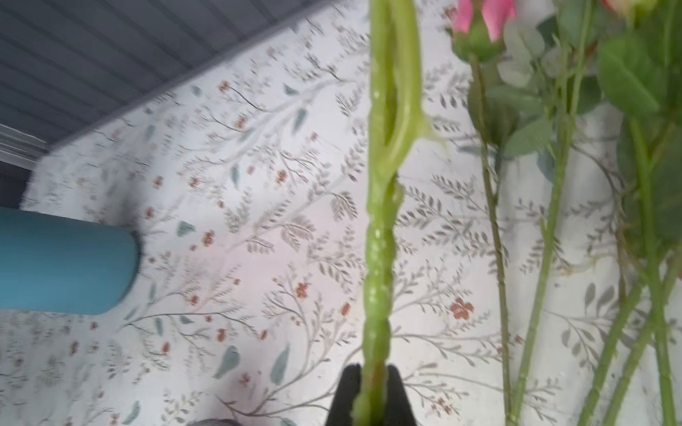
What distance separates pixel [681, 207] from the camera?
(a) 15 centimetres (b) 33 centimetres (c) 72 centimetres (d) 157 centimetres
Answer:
a
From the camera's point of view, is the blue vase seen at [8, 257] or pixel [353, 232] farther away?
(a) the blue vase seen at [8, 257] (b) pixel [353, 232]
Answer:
a
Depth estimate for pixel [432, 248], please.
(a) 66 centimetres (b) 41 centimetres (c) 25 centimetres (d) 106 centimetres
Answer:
c
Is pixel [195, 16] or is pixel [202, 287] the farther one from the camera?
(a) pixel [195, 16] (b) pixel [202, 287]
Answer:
a
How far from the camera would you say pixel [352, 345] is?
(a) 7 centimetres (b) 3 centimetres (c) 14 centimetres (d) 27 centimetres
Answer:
d
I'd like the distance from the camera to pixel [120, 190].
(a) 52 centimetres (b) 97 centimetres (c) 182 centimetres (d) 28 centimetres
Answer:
a
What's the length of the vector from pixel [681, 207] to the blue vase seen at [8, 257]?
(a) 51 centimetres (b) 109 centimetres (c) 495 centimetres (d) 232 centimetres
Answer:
a
